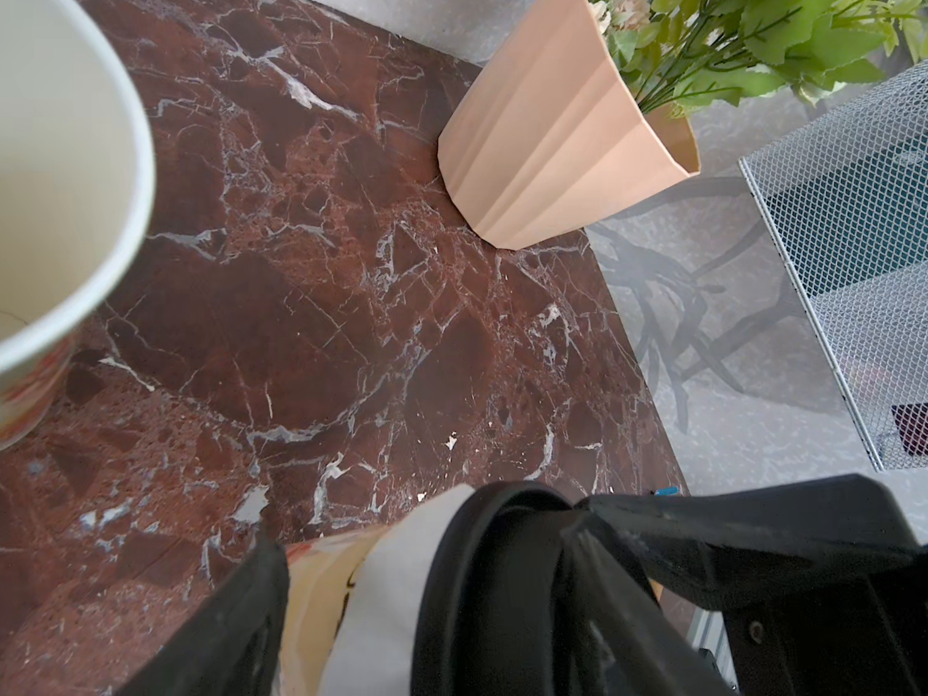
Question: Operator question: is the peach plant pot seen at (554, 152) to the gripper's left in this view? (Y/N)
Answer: N

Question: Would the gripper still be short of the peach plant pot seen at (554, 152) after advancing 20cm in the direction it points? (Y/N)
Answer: Y

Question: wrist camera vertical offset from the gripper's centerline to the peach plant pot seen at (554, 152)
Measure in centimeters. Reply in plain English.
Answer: 5.5cm up.

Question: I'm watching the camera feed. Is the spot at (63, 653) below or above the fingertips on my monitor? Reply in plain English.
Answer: In the picture, the spot at (63, 653) is below the fingertips.

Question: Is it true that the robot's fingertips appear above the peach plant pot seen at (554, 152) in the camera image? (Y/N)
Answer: N.

